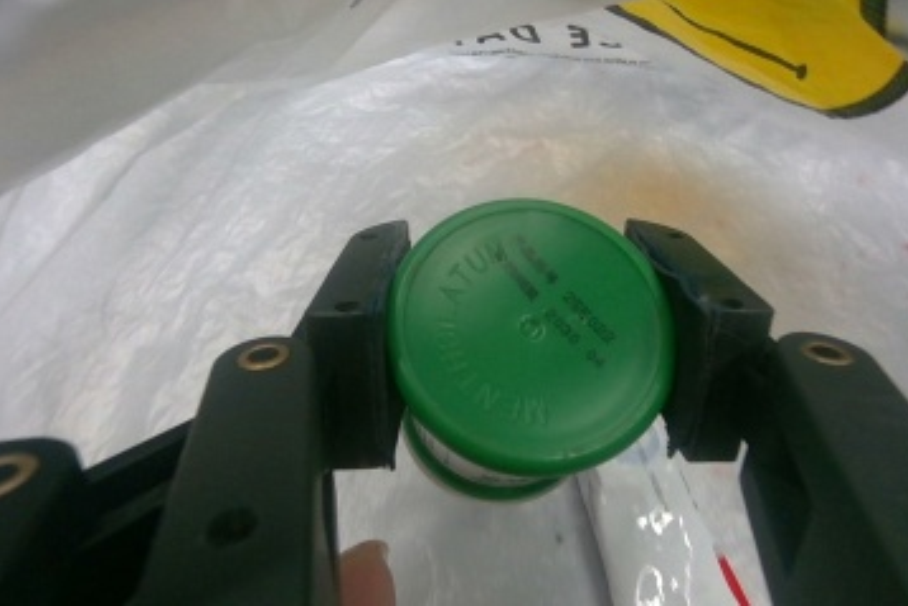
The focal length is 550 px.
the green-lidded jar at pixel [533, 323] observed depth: 9 centimeters.
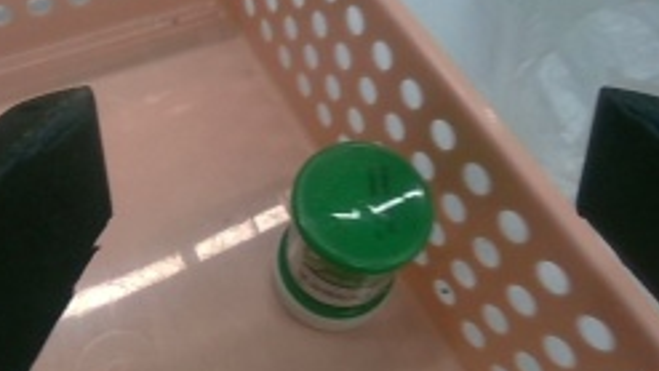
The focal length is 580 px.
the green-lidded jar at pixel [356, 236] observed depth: 15 centimeters.
